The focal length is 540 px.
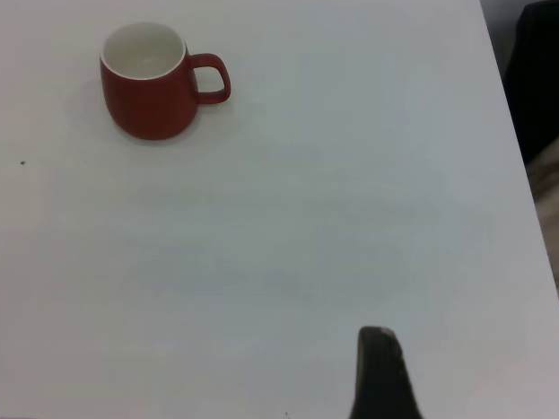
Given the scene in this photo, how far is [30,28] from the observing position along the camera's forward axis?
62.8 centimetres

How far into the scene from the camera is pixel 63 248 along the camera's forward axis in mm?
495

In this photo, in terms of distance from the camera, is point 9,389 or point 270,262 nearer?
point 9,389

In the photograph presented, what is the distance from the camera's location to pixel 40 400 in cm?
42.9

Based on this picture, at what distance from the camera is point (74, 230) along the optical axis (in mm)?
505

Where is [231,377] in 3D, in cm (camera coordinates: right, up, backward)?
(-3.9, -13.8, -44.7)

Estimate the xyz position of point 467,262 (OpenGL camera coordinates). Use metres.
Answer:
(0.175, -0.050, -0.513)

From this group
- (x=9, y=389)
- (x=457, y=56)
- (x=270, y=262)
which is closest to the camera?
(x=9, y=389)

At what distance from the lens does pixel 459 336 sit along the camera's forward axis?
47.5cm

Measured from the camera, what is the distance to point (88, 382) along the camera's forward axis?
0.44 m

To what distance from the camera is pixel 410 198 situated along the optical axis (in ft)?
1.79

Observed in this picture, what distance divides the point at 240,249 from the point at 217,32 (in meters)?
0.28

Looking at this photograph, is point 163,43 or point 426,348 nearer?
point 426,348

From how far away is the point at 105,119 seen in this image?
22.46 inches

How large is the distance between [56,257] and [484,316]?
1.258 feet

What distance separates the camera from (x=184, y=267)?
493mm

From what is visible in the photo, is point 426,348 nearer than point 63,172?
Yes

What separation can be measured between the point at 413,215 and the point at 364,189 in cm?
5.4

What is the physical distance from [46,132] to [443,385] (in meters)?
0.45

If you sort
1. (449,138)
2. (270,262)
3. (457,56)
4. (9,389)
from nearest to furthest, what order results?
(9,389), (270,262), (449,138), (457,56)

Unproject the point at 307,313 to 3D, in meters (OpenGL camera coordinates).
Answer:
(0.024, -0.091, -0.478)

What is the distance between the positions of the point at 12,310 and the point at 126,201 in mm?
136

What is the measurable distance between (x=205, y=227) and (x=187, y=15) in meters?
0.29
